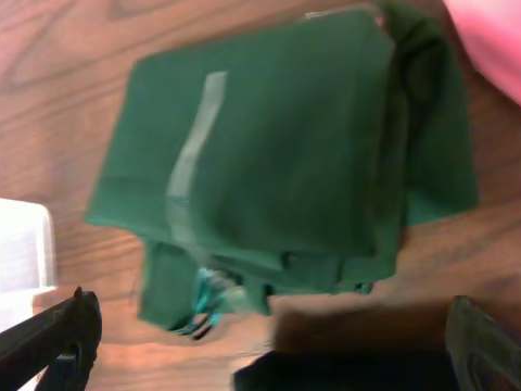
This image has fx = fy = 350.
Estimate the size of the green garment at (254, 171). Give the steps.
True size ≈ 18.4 cm
Opposite edges: (90, 206), (468, 128)
Apparent size = sqrt((468 - 90)^2 + (206 - 128)^2) = 386 px
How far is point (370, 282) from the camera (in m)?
0.151
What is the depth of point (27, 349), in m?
0.068
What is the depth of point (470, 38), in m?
0.151
